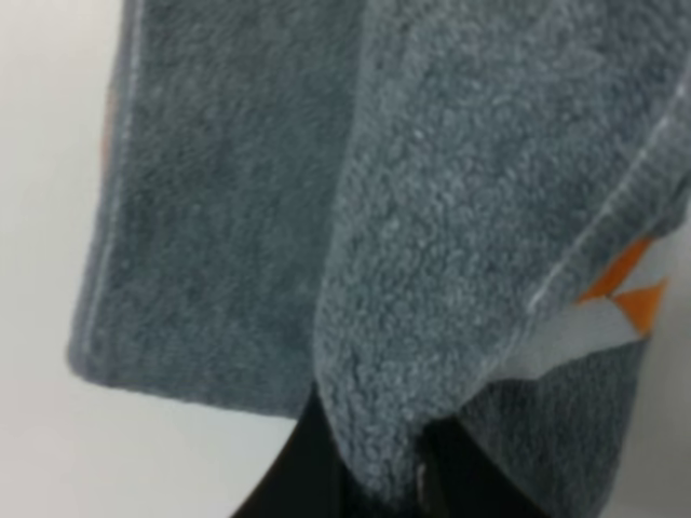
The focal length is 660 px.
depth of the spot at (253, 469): 0.227 meters
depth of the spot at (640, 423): 0.223 meters
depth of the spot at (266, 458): 0.225 meters
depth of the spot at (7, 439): 0.220 meters
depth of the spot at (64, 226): 0.197 meters
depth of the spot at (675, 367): 0.217 meters
